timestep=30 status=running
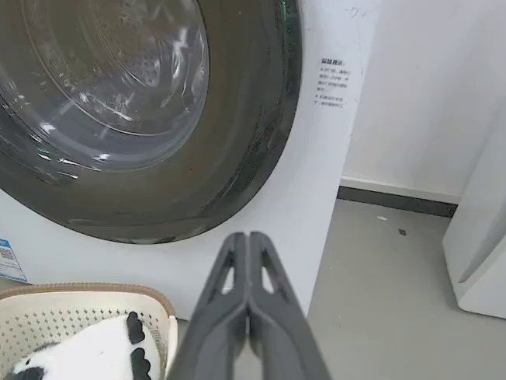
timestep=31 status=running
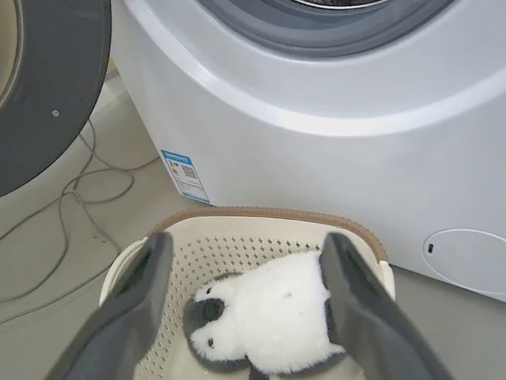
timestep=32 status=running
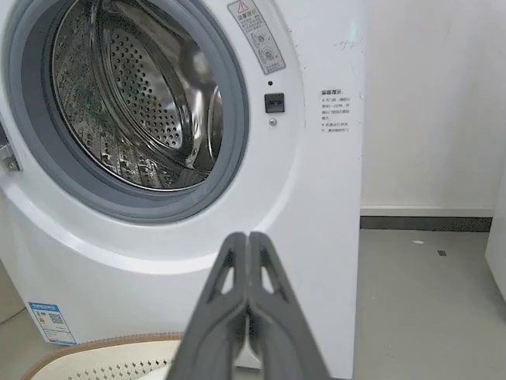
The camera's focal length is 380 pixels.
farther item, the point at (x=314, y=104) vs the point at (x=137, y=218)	The point at (x=137, y=218).
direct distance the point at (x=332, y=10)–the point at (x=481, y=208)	31 inches.
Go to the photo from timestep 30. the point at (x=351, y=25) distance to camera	14 inches.
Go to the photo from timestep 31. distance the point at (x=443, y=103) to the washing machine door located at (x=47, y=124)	17 inches.
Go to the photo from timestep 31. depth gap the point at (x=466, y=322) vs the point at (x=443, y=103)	5 inches.
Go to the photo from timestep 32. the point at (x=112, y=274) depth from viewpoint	24 inches.
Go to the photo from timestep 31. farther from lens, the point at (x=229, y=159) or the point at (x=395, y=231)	The point at (x=229, y=159).
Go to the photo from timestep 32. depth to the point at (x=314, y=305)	22 inches.
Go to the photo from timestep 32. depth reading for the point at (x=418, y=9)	32 inches.
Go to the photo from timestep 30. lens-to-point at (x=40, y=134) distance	20 inches.
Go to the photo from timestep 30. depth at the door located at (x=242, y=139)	16 inches.
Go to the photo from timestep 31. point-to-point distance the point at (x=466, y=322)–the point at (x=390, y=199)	8 inches.
